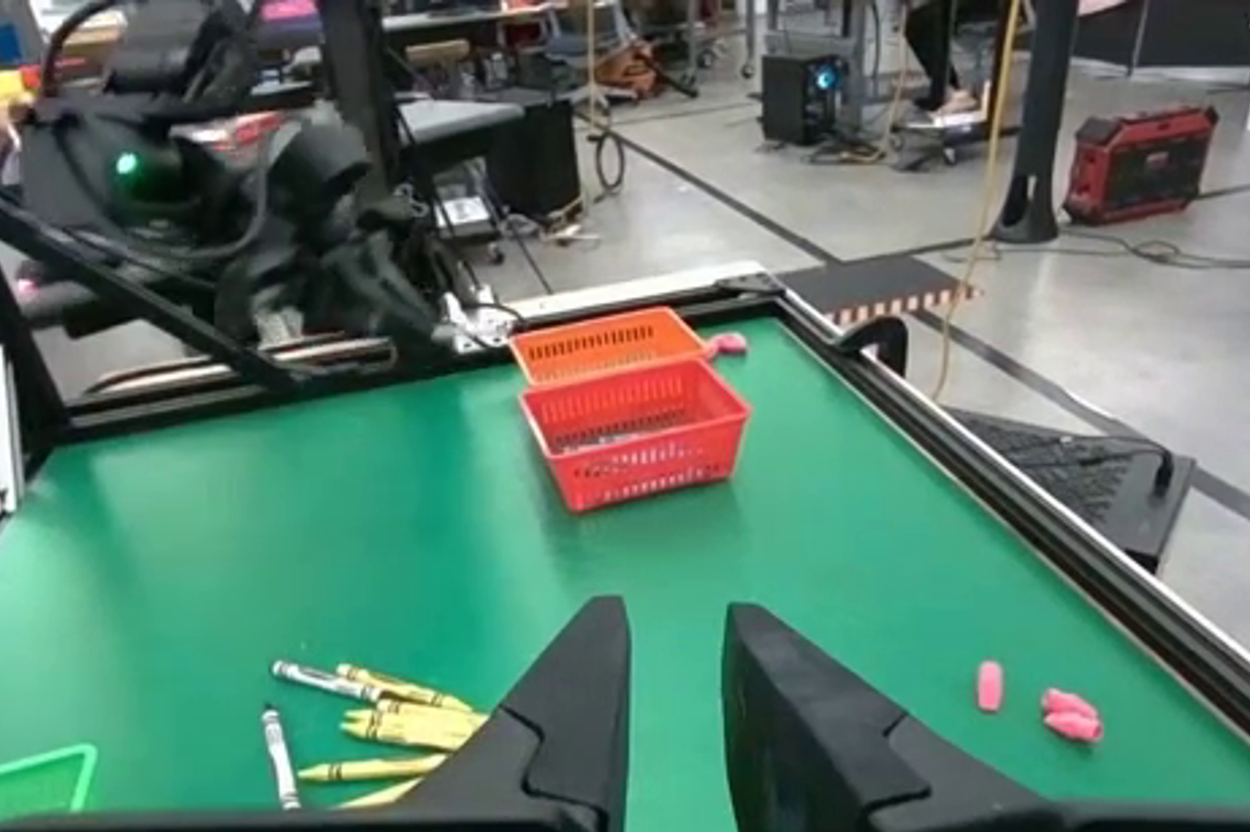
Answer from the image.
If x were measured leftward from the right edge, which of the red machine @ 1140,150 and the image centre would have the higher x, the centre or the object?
the centre
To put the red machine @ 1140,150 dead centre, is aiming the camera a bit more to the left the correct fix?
no
